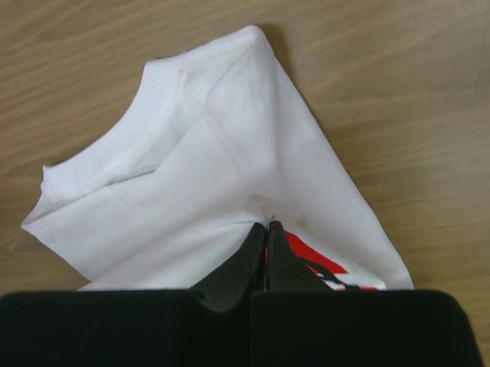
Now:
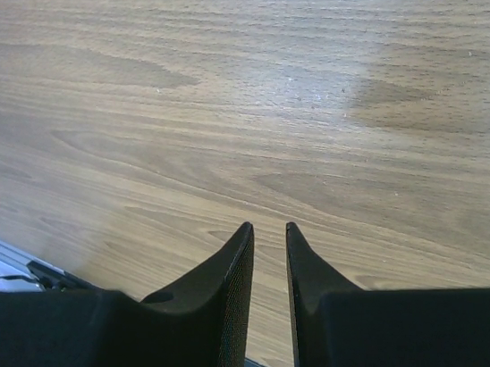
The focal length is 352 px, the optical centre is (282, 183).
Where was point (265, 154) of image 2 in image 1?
hidden
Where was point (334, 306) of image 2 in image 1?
on the gripper
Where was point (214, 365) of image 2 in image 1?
on the gripper
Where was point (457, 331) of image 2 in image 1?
on the gripper
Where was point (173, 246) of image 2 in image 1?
out of view
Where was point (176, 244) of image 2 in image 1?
out of view
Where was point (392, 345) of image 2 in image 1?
on the gripper
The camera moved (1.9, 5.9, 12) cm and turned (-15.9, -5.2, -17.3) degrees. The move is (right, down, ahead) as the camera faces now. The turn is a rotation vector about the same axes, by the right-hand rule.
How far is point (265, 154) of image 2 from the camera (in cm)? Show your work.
Match in image 1: hidden, so can't triangulate
Estimated depth ≈ 22.3 cm
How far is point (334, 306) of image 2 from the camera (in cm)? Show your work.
Match in image 1: it moves with the camera, so can't triangulate
Estimated depth ≈ 3.3 cm
